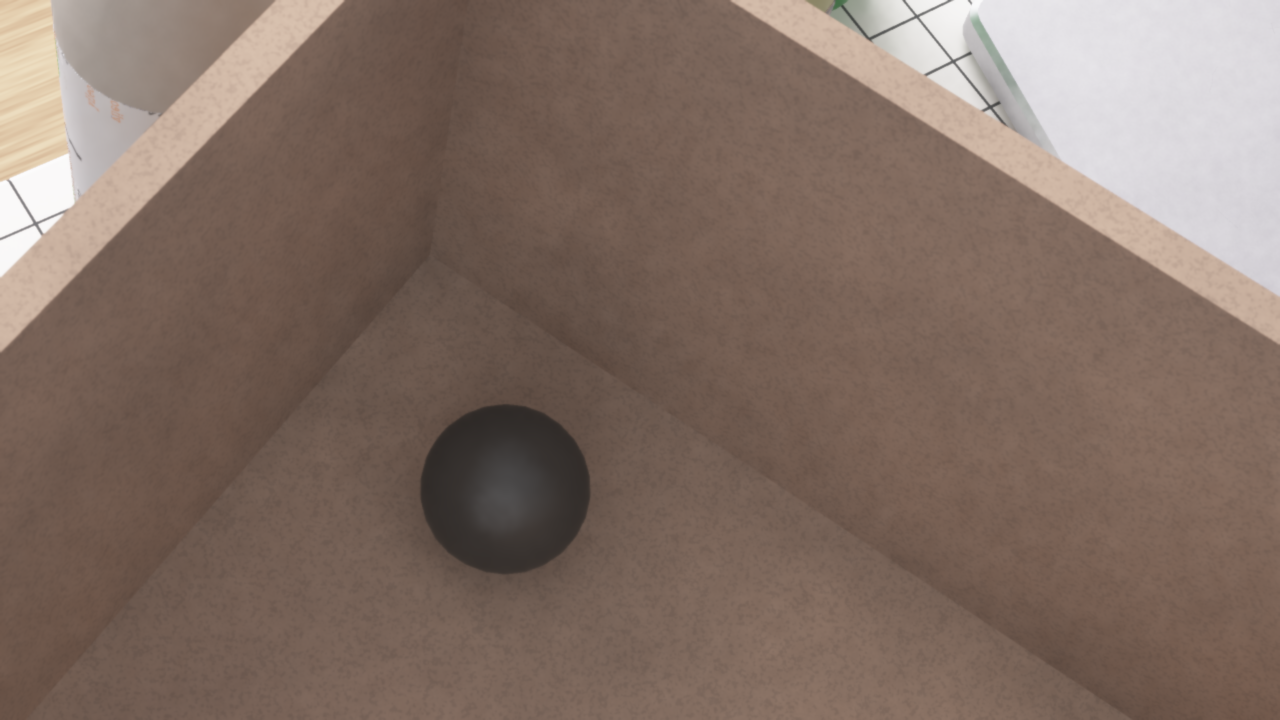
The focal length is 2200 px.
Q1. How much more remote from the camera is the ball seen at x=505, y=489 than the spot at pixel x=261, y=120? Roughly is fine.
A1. 97 millimeters

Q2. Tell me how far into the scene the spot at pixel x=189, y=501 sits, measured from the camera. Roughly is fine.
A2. 545 millimeters

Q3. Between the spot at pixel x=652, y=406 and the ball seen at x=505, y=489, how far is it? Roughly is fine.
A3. 75 millimeters

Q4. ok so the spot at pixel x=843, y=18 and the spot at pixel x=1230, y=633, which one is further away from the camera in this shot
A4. the spot at pixel x=843, y=18

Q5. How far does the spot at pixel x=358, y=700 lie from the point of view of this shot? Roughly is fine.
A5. 546 millimeters

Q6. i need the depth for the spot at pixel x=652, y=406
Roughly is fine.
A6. 598 millimeters

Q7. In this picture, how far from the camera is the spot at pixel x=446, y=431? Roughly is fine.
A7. 550 millimeters

